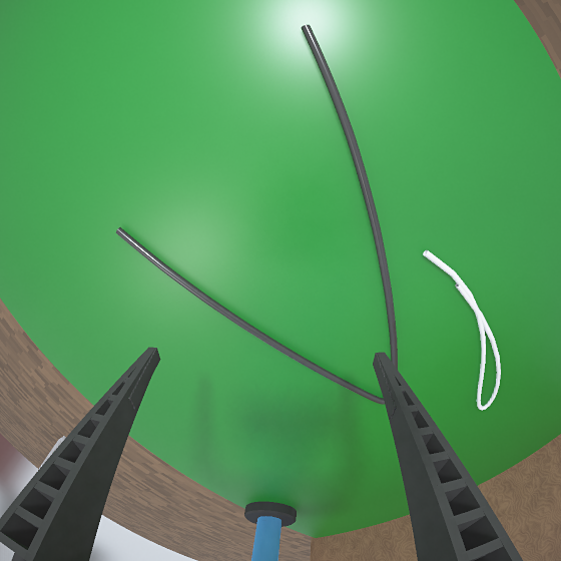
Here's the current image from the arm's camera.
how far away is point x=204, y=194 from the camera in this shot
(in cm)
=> 19.6 centimeters
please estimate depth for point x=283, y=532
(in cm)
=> 186.1 centimeters
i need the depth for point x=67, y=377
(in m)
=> 0.302 meters
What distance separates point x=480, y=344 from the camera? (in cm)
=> 22.7 centimeters
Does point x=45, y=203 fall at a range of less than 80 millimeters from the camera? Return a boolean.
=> false
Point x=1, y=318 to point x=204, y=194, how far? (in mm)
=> 1890 millimeters
